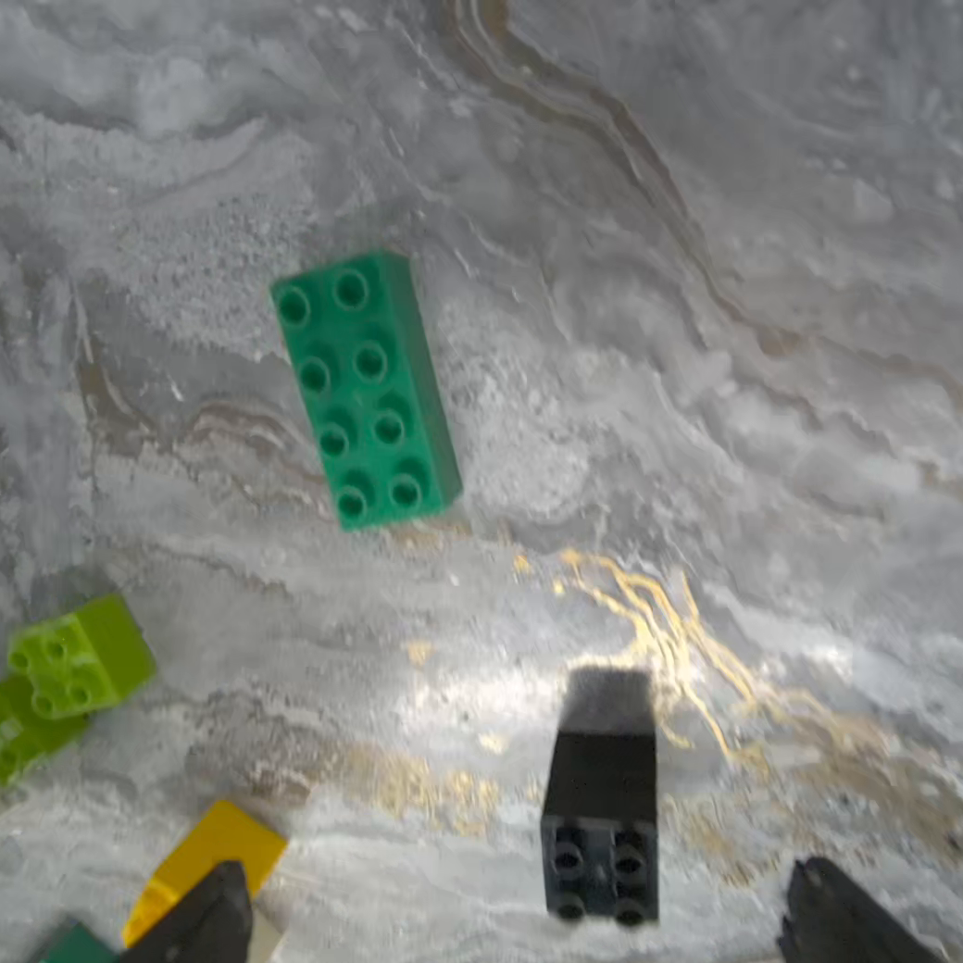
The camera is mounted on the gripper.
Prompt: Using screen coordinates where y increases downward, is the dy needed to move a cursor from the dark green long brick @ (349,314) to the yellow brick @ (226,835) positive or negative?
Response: positive

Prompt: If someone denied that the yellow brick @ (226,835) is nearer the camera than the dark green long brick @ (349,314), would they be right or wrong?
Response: right

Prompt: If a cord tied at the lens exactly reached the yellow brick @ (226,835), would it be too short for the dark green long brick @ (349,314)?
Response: no

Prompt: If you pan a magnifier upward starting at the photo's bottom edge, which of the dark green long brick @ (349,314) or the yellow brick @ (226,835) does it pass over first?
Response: the yellow brick

